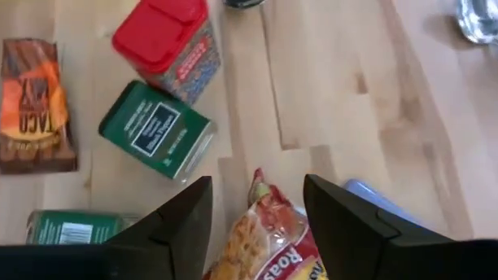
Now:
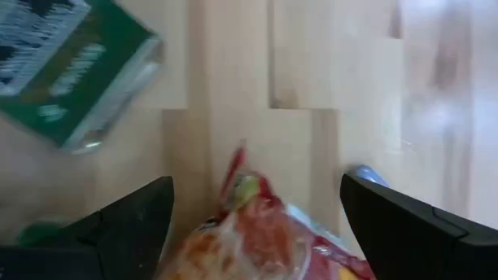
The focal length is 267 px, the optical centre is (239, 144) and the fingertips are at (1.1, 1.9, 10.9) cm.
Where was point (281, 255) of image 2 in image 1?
[285, 227]
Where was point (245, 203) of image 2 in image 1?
[260, 198]
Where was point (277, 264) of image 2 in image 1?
[281, 231]
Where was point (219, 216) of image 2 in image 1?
[248, 206]
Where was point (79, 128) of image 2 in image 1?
[178, 168]
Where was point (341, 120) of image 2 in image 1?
[332, 151]
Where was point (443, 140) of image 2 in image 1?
[424, 157]
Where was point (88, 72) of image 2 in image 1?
[179, 142]
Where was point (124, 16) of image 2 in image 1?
[195, 114]
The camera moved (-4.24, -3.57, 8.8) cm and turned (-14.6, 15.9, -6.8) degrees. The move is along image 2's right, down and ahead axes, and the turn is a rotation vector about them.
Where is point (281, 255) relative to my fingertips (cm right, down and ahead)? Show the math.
Match in image 1: (285, 227)
Lens distortion: small
Corrected for the turn = (285, 227) rotated by (14.6, -15.9, 6.8) degrees = (204, 156)
Shift in y = 156 - 255 = -99 px
Pixels from centre = 156 - 144 = 12 px
Depth = (focal length * move down - pixels from centre * move ahead) / shift = (267 * (-3.57) - 12 * 8.8) / (-99) = (-953.19 - 105.6) / (-99) = -1058.79 / (-99) = 10.7 cm
Right of the camera = (x - centre x) * depth / focal length = (281 - 239) * 10.7 / 267 = 1.7 cm
Down from the camera = (y - centre y) * depth / focal length = (255 - 144) * 10.7 / 267 = 4.4 cm
Offset = (right, down, depth) - fingertips = (1.7, 4.4, 10.7) - (1.1, 1.9, 10.9) = (0.6, 2.5, -0.2) cm
Between the fingers? no
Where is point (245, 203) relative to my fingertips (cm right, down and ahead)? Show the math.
Match in image 1: (260, 198)
Lens distortion: small
Corrected for the turn = (260, 198) rotated by (14.6, -15.9, 6.8) degrees = (183, 127)
Shift in y = 127 - 203 = -76 px
Pixels from centre = 127 - 144 = -17 px
Depth = (focal length * move down - pixels from centre * move ahead) / shift = (267 * (-3.57) - (-17) * 8.8) / (-76) = (-953.19 - (-149.6)) / (-76) = -803.59 / (-76) = 10.6 cm
Right of the camera = (x - centre x) * depth / focal length = (245 - 239) * 10.6 / 267 = 0.2 cm
Down from the camera = (y - centre y) * depth / focal length = (203 - 144) * 10.6 / 267 = 2.3 cm
Offset = (right, down, depth) - fingertips = (0.2, 2.3, 10.6) - (1.1, 1.9, 10.9) = (-0.9, 0.4, -0.3) cm
Between the fingers? yes
